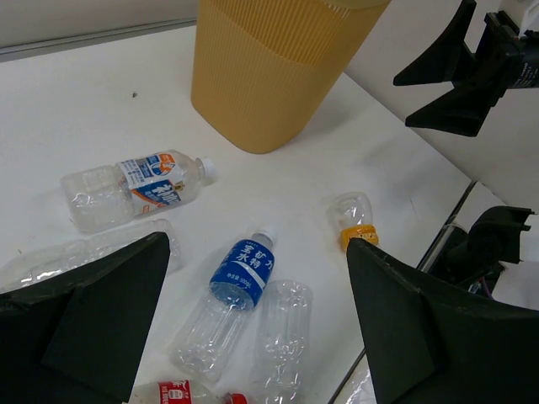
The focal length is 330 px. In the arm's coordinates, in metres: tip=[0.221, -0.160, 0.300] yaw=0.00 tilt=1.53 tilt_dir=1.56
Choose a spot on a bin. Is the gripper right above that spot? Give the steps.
Bin: pixel (270, 56)
Where the gripper would land: (182, 365)
Gap right in the picture ~ 0.034 m
Gap up in the picture ~ 0.338 m
Picture right, in the arm's axes = (cos(yaw), sin(yaw)) = (cos(0.00), sin(0.00)) = (1.000, 0.000)
Picture up, in the arm's axes = (-sin(yaw), cos(yaw)) = (0.000, 1.000)
Move = gap right * picture right + gap up * picture up = 0.034 * (1.000, 0.000) + 0.338 * (0.000, 1.000) = (0.034, 0.338) m
Target = tip + move = (0.221, -0.160) + (0.034, 0.338) = (0.255, 0.178) m
Distance to move = sqrt(0.034**2 + 0.338**2) = 0.340 m
Lined up (within 0.02 m)? 0.340 >= 0.02, so no
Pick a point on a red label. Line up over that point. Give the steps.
Red label: pixel (173, 391)
Where the gripper would land: (182, 365)
Gap right in the picture ~ -0.009 m
Gap up in the picture ~ -0.031 m
Picture right, in the arm's axes = (cos(yaw), sin(yaw)) = (cos(0.00), sin(0.00)) = (1.000, 0.000)
Picture up, in the arm's axes = (-sin(yaw), cos(yaw)) = (0.000, 1.000)
Move = gap right * picture right + gap up * picture up = -0.009 * (1.000, 0.000) + (-0.031) * (0.000, 1.000) = (-0.009, -0.031) m
Target = tip + move = (0.221, -0.160) + (-0.009, -0.031) = (0.212, -0.191) m
Distance to move = sqrt((-0.009)**2 + (-0.031)**2) = 0.032 m
Lined up to begin with (within 0.02 m)? 0.032 >= 0.02, so no
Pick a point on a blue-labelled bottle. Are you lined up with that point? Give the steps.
Blue-labelled bottle: pixel (203, 345)
Where the gripper would land: (182, 365)
Gap right in the picture ~ 0.020 m
Gap up in the picture ~ 0.024 m
Picture right, in the arm's axes = (cos(yaw), sin(yaw)) = (cos(0.00), sin(0.00)) = (1.000, 0.000)
Picture up, in the arm's axes = (-sin(yaw), cos(yaw)) = (0.000, 1.000)
Move = gap right * picture right + gap up * picture up = 0.020 * (1.000, 0.000) + 0.024 * (0.000, 1.000) = (0.020, 0.024) m
Target = tip + move = (0.221, -0.160) + (0.020, 0.024) = (0.241, -0.136) m
Distance to move = sqrt(0.020**2 + 0.024**2) = 0.031 m
Lined up (within 0.02 m)? 0.031 >= 0.02, so no
